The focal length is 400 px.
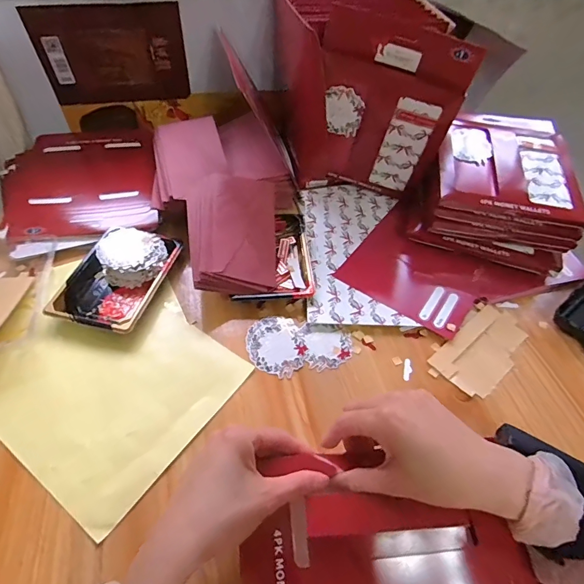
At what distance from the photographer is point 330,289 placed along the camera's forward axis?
0.529m

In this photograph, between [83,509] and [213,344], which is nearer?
[83,509]

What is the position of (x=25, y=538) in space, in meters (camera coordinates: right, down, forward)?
(-0.233, 0.216, 0.349)

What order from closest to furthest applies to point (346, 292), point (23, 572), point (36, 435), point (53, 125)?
point (23, 572) < point (36, 435) < point (346, 292) < point (53, 125)

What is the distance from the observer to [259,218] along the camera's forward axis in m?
0.569

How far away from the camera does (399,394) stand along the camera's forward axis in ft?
1.063

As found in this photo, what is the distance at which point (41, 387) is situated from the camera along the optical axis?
431mm

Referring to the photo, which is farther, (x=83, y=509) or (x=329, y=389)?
(x=329, y=389)

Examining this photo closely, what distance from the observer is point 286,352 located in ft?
1.560

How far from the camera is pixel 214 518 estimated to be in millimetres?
272

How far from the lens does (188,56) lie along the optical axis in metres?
0.701

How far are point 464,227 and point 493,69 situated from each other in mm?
438

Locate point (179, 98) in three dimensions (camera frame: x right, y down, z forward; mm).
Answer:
(-212, -367, 752)

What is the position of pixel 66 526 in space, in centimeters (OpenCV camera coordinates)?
(-20.2, 21.0, 35.6)

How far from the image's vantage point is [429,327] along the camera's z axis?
1.630 feet

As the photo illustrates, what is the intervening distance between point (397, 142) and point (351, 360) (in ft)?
1.065

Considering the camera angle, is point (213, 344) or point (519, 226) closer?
point (213, 344)

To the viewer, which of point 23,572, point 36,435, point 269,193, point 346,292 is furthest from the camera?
point 269,193

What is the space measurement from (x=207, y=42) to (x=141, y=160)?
23.7cm

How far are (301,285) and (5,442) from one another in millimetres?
363

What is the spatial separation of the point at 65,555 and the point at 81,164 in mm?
621

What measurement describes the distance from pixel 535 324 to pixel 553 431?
5.64 inches

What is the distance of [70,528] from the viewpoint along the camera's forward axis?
0.356 m
